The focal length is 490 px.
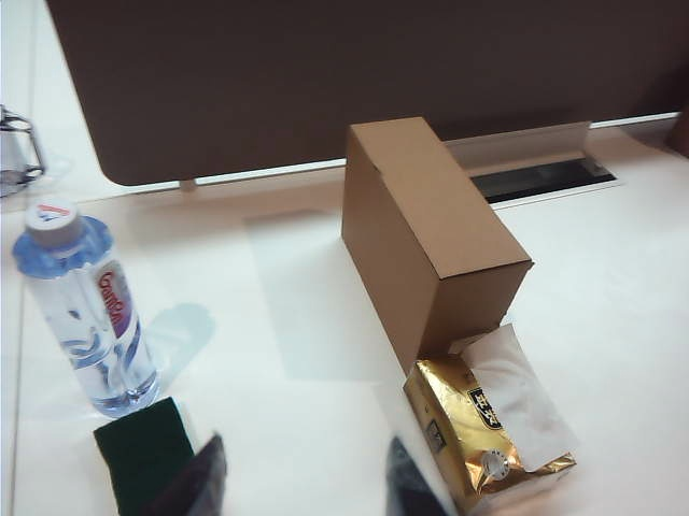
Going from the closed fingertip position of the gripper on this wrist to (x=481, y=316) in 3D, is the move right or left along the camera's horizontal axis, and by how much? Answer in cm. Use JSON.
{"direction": "right", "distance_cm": 13.2}

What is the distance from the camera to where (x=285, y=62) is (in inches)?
23.93

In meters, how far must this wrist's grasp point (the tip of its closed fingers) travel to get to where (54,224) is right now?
0.288

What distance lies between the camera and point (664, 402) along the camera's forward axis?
0.545 m

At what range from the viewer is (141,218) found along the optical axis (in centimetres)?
65.5

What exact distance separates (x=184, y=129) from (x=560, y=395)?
0.548 meters

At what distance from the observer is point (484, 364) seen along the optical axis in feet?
1.562

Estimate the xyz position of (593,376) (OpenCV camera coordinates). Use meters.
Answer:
(0.272, 0.134, 0.558)

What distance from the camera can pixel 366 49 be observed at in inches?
25.03

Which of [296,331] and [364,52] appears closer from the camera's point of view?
[296,331]

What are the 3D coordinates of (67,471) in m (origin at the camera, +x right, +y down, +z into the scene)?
(-0.251, 0.186, 0.429)

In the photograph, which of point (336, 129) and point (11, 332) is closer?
point (11, 332)

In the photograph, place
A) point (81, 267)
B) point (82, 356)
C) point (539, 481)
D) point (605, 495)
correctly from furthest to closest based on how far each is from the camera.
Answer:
point (605, 495)
point (539, 481)
point (82, 356)
point (81, 267)

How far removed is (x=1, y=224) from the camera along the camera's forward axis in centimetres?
62.0

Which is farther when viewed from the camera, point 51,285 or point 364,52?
point 364,52

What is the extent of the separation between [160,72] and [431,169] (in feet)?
1.080

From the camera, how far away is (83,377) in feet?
1.351

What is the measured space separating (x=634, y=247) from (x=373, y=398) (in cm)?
47.8

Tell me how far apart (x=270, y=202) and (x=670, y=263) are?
58.3cm

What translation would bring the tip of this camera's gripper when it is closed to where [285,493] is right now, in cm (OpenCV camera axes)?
(-5.1, 17.1, 34.1)

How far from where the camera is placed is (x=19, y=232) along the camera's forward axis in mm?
613

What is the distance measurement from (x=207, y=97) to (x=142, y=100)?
0.074 m

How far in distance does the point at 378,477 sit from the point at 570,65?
69.2cm

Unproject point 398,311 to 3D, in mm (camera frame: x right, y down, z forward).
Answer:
(47, 54, 510)

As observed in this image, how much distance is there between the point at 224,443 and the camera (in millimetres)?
461

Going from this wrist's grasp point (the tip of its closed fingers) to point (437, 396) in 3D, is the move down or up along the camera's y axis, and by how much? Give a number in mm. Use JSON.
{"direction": "down", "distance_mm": 90}

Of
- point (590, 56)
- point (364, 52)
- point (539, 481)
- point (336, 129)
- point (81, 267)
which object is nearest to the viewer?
point (81, 267)
